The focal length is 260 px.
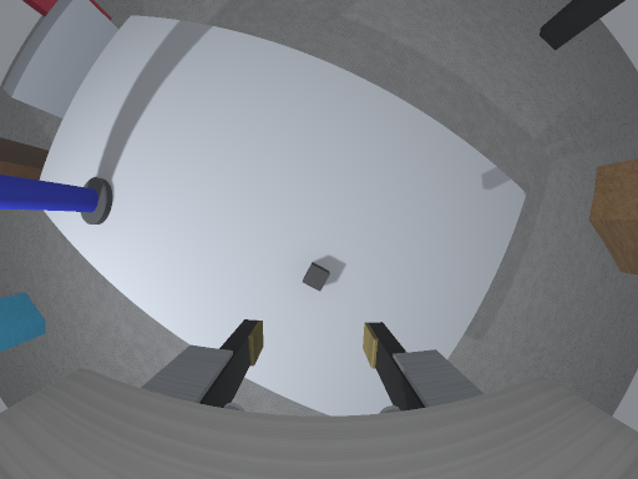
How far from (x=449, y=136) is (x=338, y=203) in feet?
0.727

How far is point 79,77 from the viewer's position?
662 mm

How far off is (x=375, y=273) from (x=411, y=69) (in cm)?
109.8

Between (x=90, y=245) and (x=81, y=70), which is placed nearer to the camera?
(x=90, y=245)

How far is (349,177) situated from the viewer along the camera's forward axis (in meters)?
0.367

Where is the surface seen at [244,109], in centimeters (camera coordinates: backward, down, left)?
(-36.2, -20.7, 11.8)

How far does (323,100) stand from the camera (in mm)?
362

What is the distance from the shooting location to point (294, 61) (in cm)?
35.9

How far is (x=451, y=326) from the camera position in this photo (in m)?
0.377

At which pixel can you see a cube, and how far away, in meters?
(315, 276), 0.344 meters

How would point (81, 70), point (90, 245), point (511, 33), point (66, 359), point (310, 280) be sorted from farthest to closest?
point (66, 359)
point (511, 33)
point (81, 70)
point (90, 245)
point (310, 280)

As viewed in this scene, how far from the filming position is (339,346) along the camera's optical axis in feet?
1.237

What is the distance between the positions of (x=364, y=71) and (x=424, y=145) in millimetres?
856

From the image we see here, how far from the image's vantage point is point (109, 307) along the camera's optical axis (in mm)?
1009

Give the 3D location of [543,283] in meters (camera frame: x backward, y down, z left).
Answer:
(-1.018, 0.242, -1.232)

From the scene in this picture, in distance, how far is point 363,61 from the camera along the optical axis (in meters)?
0.971

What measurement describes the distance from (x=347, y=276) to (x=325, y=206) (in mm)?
106

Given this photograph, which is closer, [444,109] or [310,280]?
[310,280]
